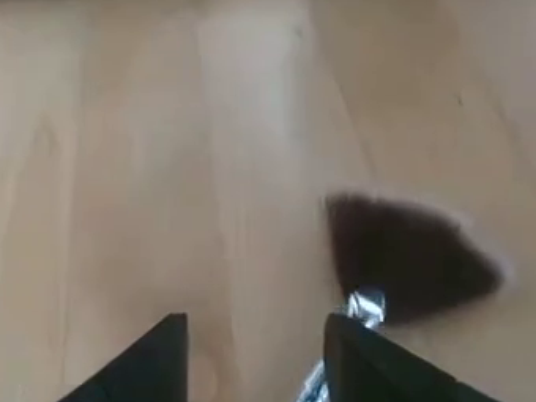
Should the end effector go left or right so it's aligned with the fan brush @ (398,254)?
For the fan brush @ (398,254), it's right.
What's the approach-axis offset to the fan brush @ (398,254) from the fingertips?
About 3.5 centimeters along the axis.
